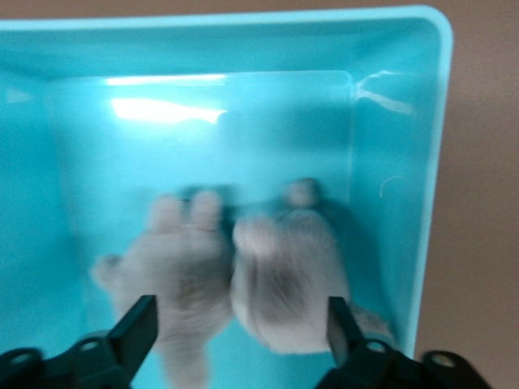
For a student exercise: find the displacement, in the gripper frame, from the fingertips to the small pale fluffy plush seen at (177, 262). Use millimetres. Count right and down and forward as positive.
[-42, -20, 30]

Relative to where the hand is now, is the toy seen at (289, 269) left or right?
right

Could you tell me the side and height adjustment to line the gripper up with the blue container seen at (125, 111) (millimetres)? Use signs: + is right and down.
[-89, -119]

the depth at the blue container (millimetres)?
226

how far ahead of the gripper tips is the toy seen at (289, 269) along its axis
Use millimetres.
17

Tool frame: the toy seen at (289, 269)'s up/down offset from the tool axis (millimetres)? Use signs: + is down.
-20

